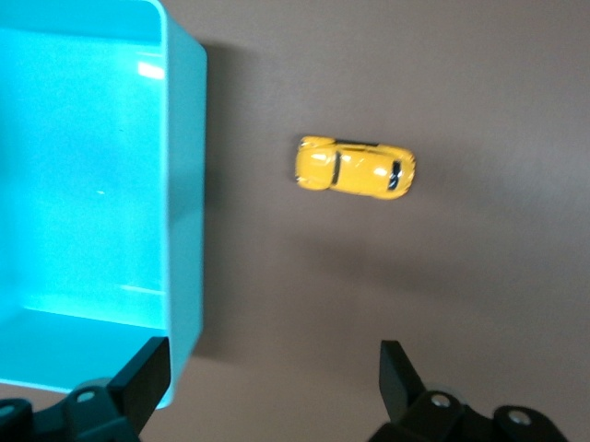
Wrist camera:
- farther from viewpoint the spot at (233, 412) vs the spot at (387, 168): spot at (233, 412)
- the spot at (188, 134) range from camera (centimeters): 30
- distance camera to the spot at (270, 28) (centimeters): 31
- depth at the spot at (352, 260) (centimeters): 36
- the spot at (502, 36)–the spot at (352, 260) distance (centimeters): 23
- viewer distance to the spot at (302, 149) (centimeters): 32
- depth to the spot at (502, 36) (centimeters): 29
